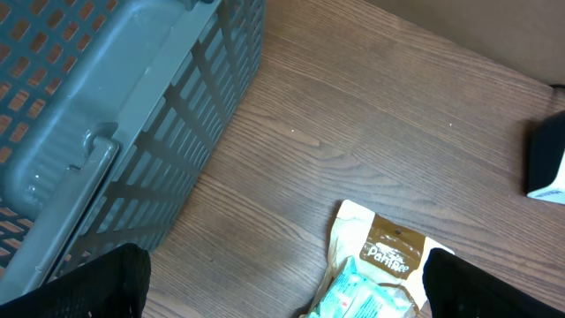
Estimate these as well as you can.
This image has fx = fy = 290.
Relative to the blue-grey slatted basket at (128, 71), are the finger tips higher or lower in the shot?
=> The finger tips are lower in the shot.
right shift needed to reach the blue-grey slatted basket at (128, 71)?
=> no
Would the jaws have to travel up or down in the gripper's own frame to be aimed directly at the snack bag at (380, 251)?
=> It's down.
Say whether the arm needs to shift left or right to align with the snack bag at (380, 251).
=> I'd say right.
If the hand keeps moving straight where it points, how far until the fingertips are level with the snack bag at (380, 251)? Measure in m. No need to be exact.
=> 0.20 metres.
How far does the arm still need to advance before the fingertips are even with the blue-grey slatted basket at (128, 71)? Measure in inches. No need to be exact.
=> 14 inches from the fingertips.
